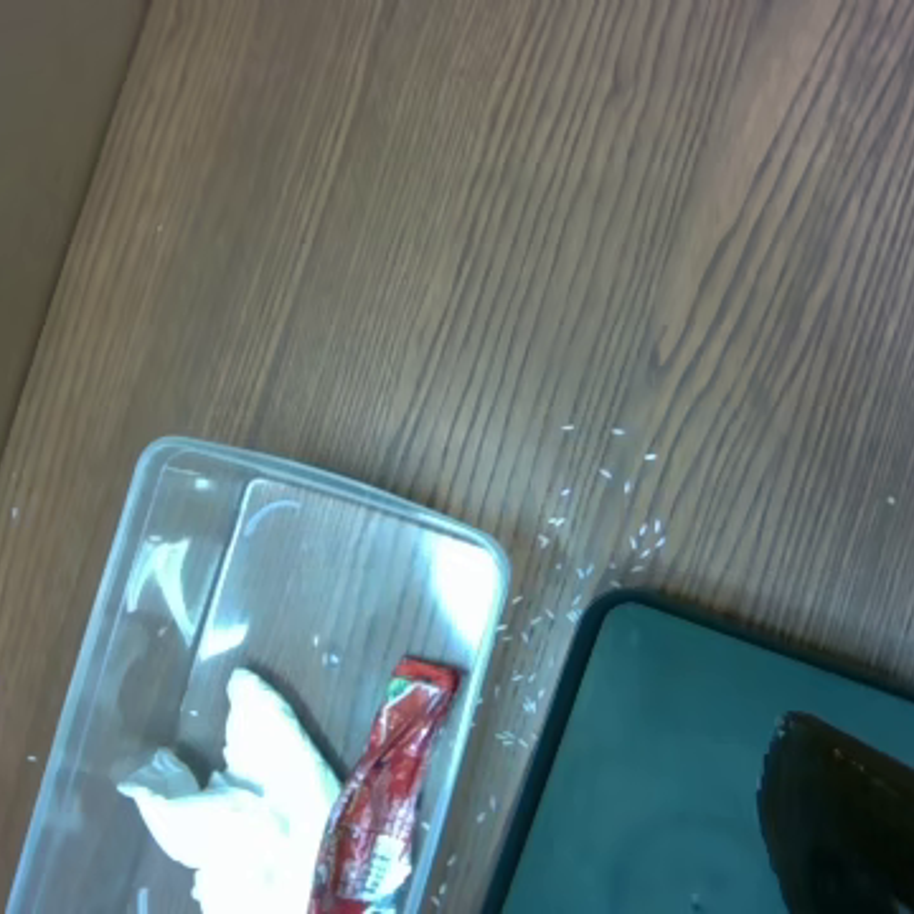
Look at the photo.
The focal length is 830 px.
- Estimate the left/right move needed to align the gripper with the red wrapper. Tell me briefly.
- About 2 mm left, I think.
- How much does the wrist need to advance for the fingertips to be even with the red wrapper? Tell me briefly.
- 213 mm.
